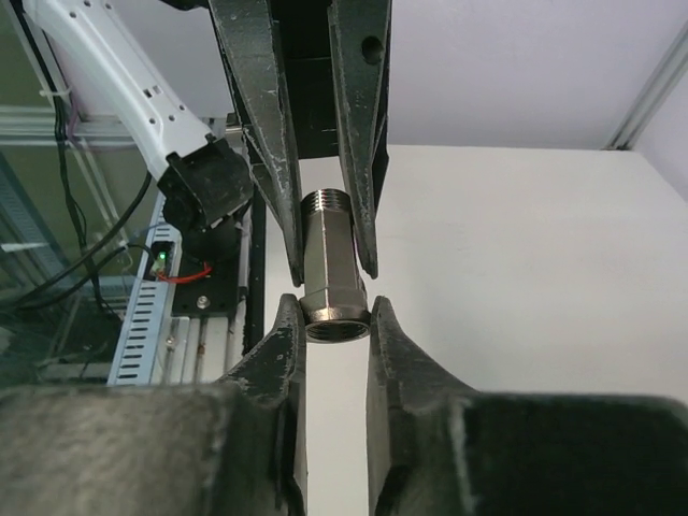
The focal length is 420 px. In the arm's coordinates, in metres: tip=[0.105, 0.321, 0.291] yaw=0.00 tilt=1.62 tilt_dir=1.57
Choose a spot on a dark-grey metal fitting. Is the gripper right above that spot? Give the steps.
Dark-grey metal fitting: at (335, 300)
Going straight down, the gripper lands at: (342, 305)
Error right in the picture ≈ -0.003 m
Error up in the picture ≈ -0.007 m
Picture right, in the arm's axes = (cos(yaw), sin(yaw)) = (cos(0.00), sin(0.00)) = (1.000, 0.000)
Picture up, in the arm's axes = (-sin(yaw), cos(yaw)) = (0.000, 1.000)
Move = error right * picture right + error up * picture up = -0.003 * (1.000, 0.000) + (-0.007) * (0.000, 1.000) = (-0.003, -0.007) m
Target = tip + move = (0.105, 0.321) + (-0.003, -0.007) = (0.102, 0.314) m
Length of the move = sqrt((-0.003)^2 + (-0.007)^2) = 0.008 m
Lined up (within 0.02 m)? 0.008 < 0.02, so yes
